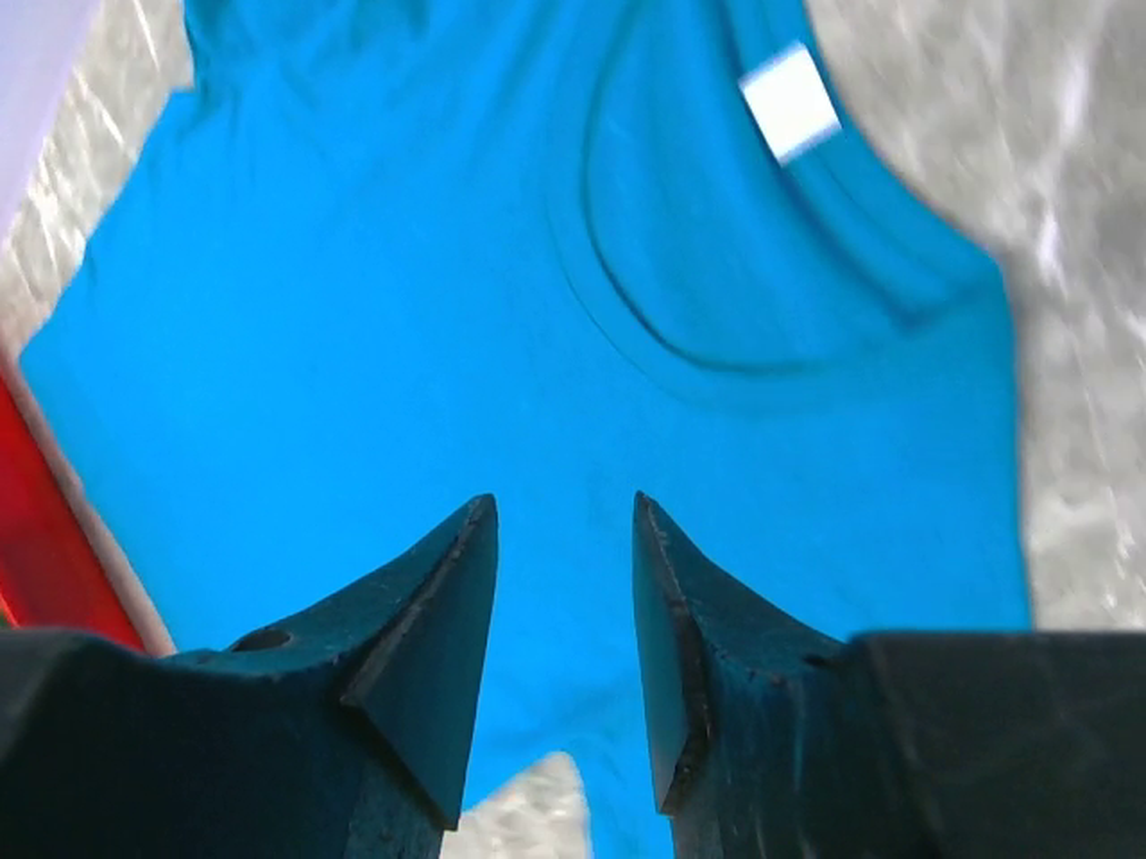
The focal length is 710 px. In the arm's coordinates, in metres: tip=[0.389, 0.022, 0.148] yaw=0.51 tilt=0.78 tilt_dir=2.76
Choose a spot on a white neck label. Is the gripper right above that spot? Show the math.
White neck label: at (790, 99)
Where the gripper would land: (772, 386)
Offset right in the picture ≈ -0.001 m
Offset up in the picture ≈ 0.097 m
Picture right, in the arm's axes = (cos(yaw), sin(yaw)) = (cos(0.51), sin(0.51)) = (0.873, 0.488)
Picture up, in the arm's axes = (-sin(yaw), cos(yaw)) = (-0.488, 0.873)
Move = offset right × picture right + offset up × picture up = -0.001 × (0.873, 0.488) + 0.097 × (-0.488, 0.873) = (-0.048, 0.084) m
Target = tip + move = (0.389, 0.022) + (-0.048, 0.084) = (0.341, 0.106) m
Distance to move = √((-0.048)² + 0.084²) = 0.097 m
Lined up (within 0.02 m)? 0.097 ≥ 0.02, so no
